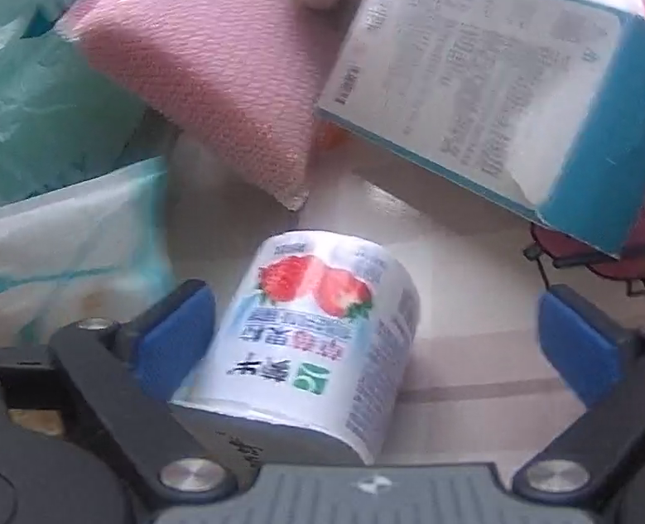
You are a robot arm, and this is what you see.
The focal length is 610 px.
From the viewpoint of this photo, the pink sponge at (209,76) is 8.6 inches away.
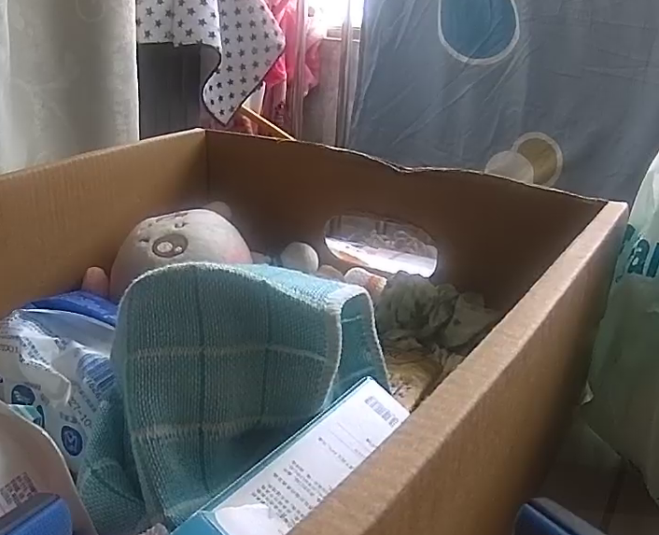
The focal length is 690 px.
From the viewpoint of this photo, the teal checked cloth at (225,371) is 10.2 inches away.
